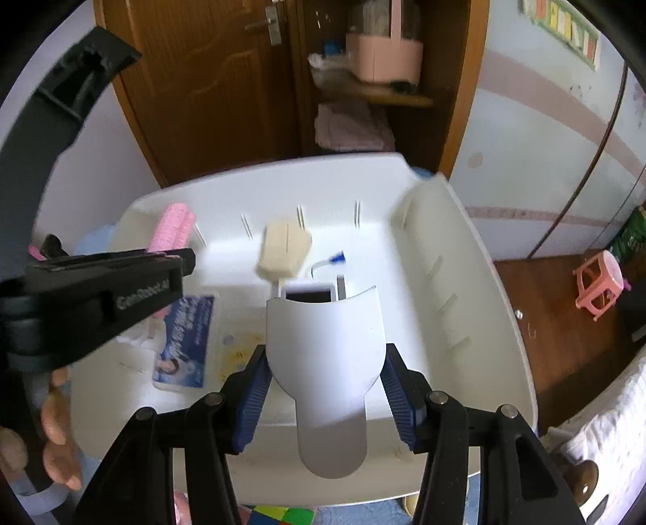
Would the card at (184, 343) get closer to the centre if the camera's view shifted left? Answer: yes
If a scanner swept across the photo starting from its left edge, which would it reach first, the cream block at (284, 252) or the card at (184, 343)? Answer: the card
Reading the image line by line, starting at the top like a page of text, which of the cream block at (284, 252) or the card at (184, 343) comes earlier? Answer: the cream block
